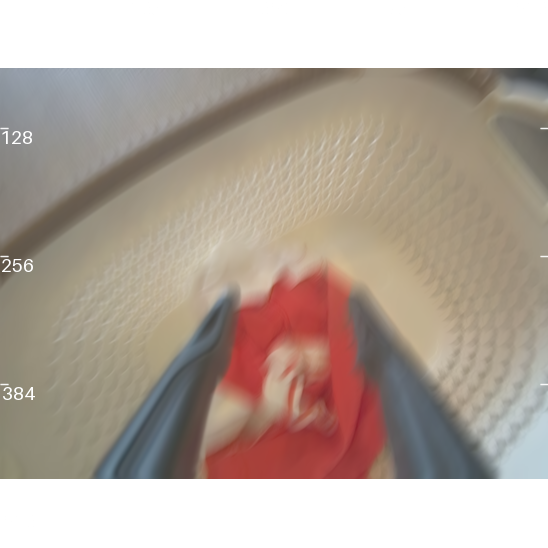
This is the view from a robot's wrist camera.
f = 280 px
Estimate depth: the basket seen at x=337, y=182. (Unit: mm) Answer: 199
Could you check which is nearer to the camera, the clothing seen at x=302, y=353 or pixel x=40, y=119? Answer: clothing seen at x=302, y=353
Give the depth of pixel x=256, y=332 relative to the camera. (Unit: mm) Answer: 191
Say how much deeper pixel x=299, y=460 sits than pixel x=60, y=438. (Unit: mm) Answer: 38
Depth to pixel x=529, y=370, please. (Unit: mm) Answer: 160
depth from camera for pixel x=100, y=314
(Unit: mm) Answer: 176
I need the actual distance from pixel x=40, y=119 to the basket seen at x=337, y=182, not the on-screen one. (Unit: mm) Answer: 330
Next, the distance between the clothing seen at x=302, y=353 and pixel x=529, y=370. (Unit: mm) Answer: 145
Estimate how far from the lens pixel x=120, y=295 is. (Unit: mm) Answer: 179
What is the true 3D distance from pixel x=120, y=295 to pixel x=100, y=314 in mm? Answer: 15
